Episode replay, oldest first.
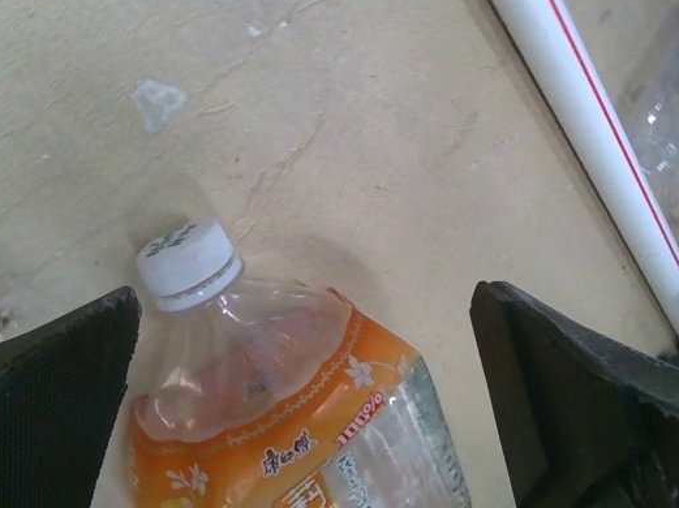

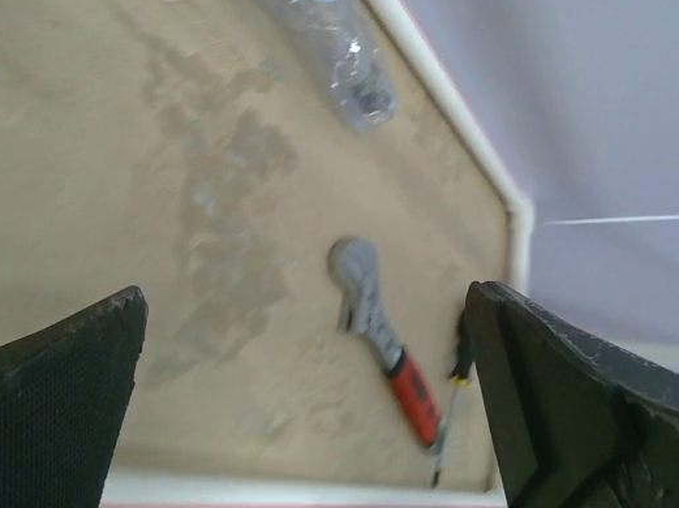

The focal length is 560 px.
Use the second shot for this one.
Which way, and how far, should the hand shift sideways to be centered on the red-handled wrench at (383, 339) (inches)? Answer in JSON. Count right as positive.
{"right_in": 1.5}

